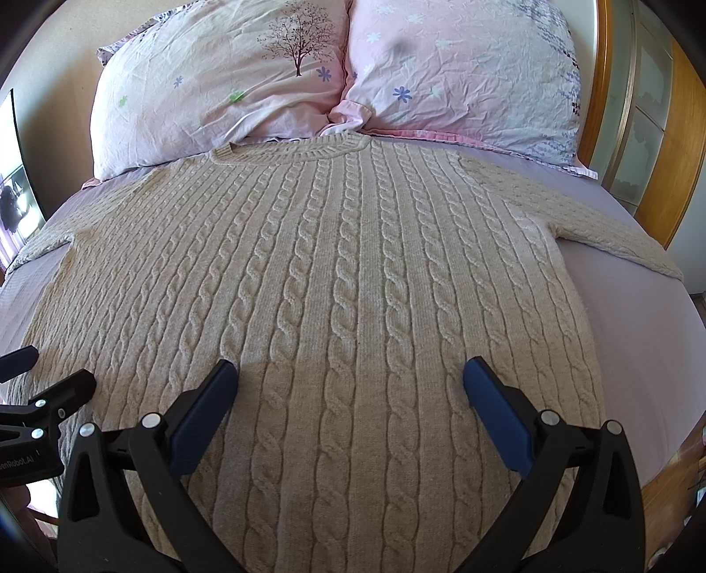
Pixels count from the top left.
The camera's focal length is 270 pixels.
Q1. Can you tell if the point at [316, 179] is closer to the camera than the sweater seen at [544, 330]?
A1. Nope

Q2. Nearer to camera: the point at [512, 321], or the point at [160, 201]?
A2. point at [512, 321]

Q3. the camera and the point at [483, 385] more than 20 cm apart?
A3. Nope

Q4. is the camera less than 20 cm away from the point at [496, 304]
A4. Yep

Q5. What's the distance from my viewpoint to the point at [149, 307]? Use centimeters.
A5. 13

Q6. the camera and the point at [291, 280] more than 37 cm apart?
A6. Nope

